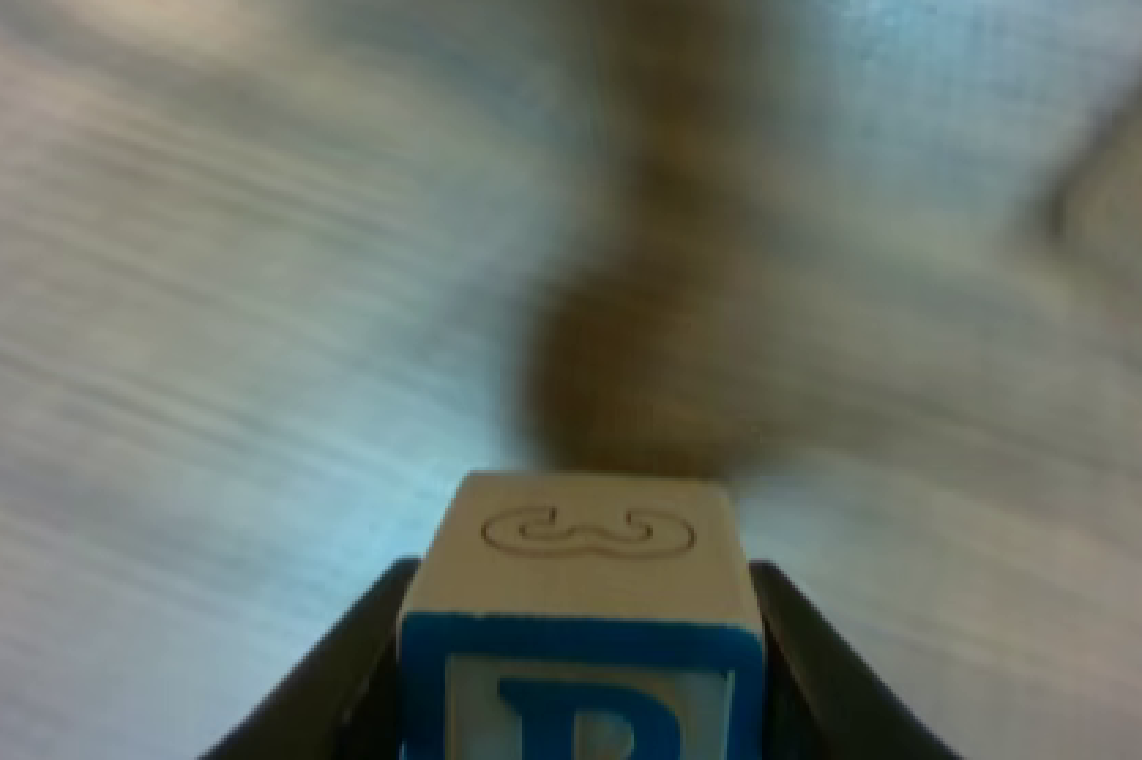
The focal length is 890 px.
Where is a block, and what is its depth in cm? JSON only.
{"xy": [577, 619], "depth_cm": 7.2}
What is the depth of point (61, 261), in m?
0.11
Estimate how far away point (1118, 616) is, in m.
0.11
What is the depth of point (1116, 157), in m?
0.10
